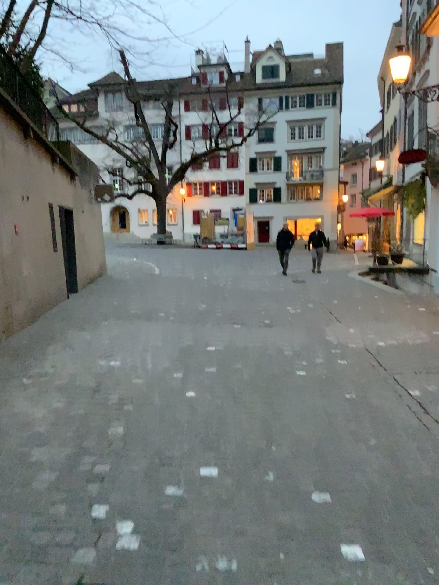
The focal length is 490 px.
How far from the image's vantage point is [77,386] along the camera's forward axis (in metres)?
4.25

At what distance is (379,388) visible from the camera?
4.35 metres

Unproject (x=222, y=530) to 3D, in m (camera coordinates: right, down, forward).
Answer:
(0.01, 1.12, 2.22)

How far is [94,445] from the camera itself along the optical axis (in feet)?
10.1

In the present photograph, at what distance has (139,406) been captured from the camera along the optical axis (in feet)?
12.4

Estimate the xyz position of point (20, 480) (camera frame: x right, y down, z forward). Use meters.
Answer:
(-1.08, 1.06, 2.65)

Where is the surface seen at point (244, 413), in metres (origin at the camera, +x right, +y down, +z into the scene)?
(0.20, 0.97, 3.69)

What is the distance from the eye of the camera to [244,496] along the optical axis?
2.52 metres

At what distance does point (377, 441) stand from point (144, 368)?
2.43m

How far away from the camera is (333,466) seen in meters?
2.87

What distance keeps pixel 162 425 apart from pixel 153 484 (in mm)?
830

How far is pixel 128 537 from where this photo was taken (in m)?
2.15

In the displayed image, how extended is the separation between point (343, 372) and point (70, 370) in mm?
2676

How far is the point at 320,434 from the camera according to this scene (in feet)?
10.9

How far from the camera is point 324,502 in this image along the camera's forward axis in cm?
247

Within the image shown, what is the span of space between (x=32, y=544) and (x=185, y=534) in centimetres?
66
